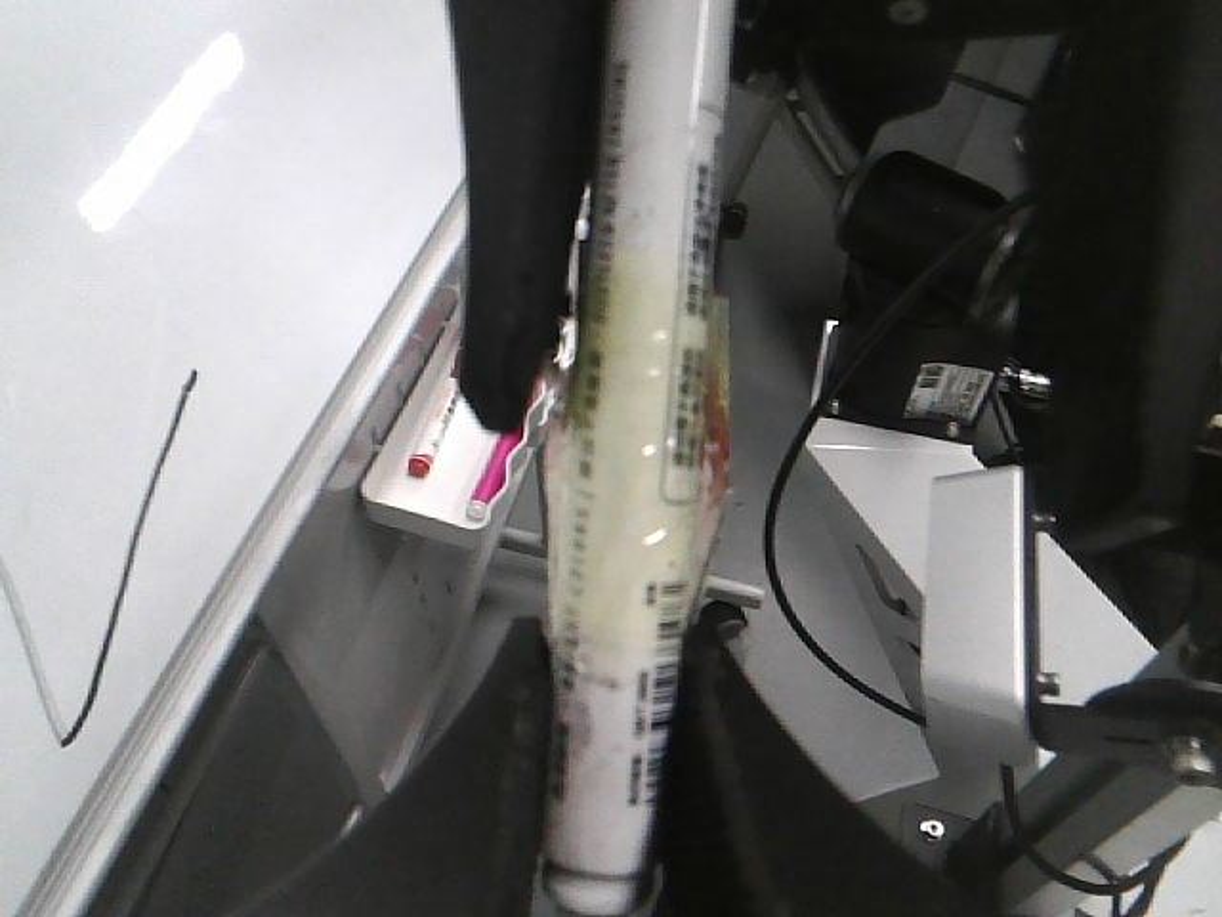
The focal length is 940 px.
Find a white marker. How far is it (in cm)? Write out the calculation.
Position in the image: (625, 457)
Opposite edges: (548, 452), (704, 459)
Span in pixels = √((704 − 548)² + (459 − 452)²) = 156 px
Real span ≈ 1.6 cm
Depth = focal length × real span / span in pixels = 940 × 1.6 / 156 = 9.6 cm
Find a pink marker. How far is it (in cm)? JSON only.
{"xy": [493, 476], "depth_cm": 61.2}
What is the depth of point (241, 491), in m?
0.400
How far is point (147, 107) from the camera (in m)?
0.409
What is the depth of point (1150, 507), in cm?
11.0
